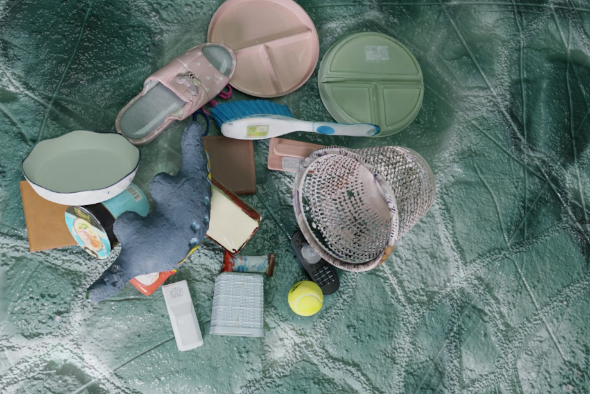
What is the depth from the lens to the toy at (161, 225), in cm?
99.1
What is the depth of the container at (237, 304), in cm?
107.2
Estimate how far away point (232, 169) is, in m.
1.124
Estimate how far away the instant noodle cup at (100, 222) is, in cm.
105.1
